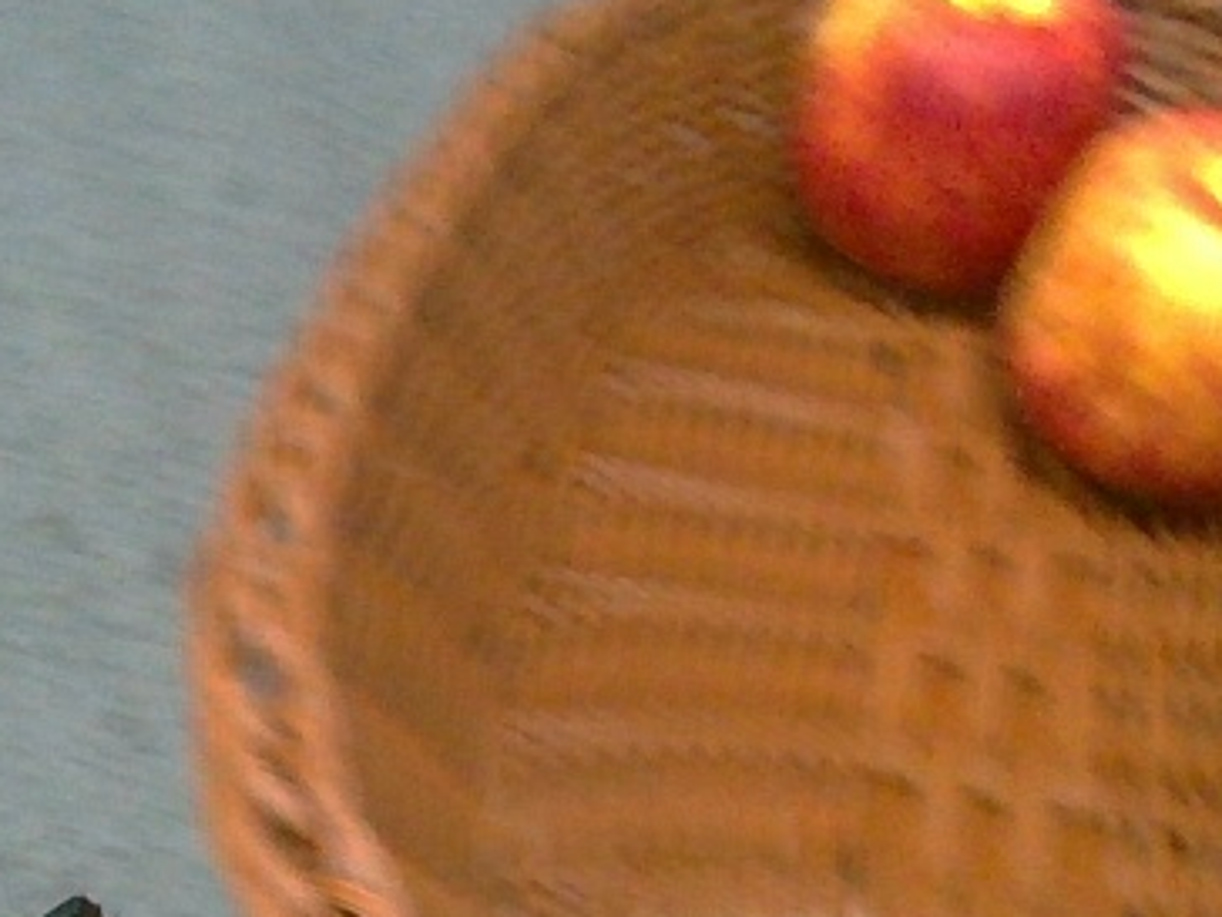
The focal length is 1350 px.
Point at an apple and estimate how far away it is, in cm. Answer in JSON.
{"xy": [958, 65], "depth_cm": 27.8}
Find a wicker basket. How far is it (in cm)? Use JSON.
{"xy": [750, 804], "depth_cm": 23.5}
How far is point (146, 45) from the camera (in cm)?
44.0
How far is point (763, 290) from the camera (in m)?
0.331
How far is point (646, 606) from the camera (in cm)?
26.2
